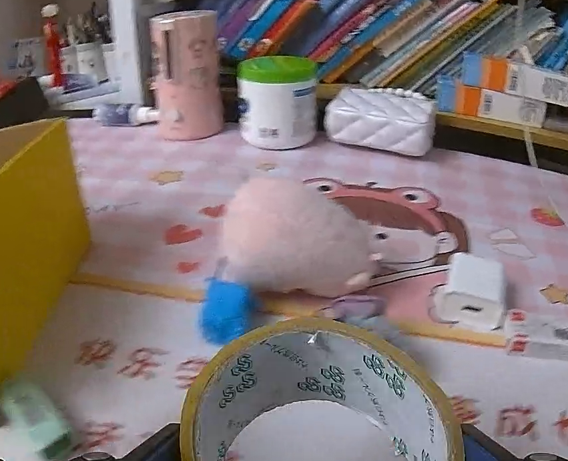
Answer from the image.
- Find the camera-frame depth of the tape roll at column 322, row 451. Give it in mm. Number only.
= 246
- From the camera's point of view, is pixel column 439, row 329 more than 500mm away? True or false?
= False.
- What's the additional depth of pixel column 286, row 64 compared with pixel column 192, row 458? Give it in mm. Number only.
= 470
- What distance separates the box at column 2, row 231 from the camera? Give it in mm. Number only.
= 284
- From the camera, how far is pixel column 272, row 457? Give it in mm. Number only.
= 242
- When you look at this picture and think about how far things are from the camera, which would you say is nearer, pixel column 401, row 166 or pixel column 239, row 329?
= pixel column 239, row 329
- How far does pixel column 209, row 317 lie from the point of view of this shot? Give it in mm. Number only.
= 309
